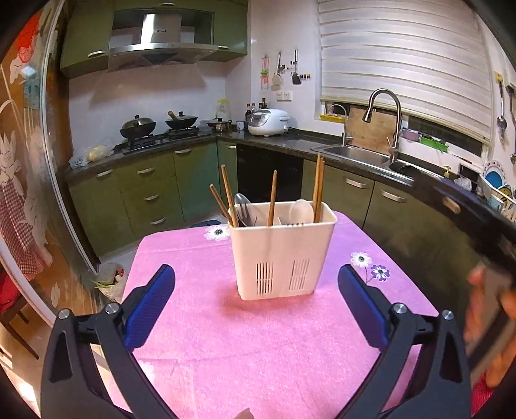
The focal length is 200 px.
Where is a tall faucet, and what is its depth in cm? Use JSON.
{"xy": [395, 149], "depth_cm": 91.5}
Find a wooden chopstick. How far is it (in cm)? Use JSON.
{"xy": [271, 217], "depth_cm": 25.8}
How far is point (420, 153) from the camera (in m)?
0.90
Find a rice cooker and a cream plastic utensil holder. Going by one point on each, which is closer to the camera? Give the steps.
Rice cooker: pixel (266, 122), depth ≈ 133.3 cm
Cream plastic utensil holder: pixel (278, 261), depth ≈ 27.1 cm
Depths: 27.1 < 133.3
Closer: cream plastic utensil holder
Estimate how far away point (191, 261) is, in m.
0.41
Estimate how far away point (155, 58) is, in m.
1.18
